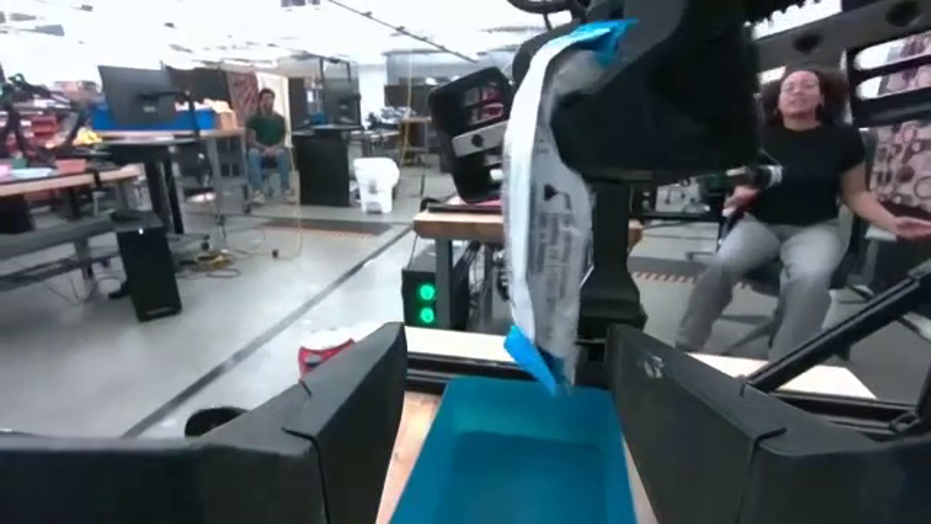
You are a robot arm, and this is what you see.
**Question:** Point the gripper at the blue tray seen at 521,463: going by the camera picture, up or down?
**Answer:** Down

**Question:** How far to go forward till I'm level with the blue tray seen at 521,463?
**Answer:** ~308 millimeters

**Question:** In which lateral direction, left or right, does the blue tray seen at 521,463 sit relative to the gripper?
**Answer:** Right

